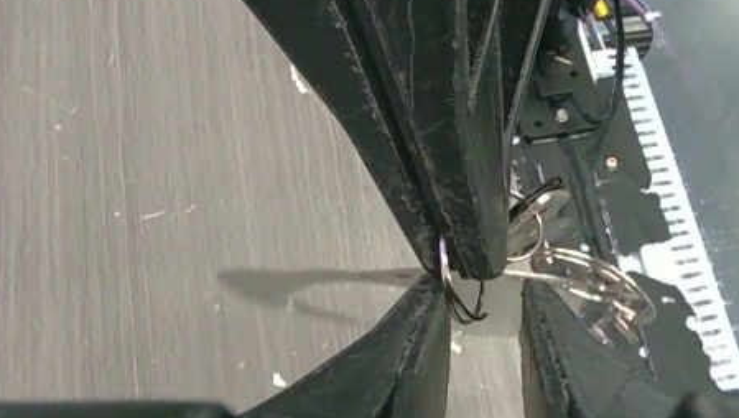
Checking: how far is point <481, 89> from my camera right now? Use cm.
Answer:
12.5 cm
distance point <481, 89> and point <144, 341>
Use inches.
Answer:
17.2 in
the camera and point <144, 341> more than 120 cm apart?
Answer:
no
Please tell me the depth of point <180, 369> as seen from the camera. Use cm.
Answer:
50.3 cm
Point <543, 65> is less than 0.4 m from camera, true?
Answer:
no
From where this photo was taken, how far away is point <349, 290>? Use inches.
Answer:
20.3 in
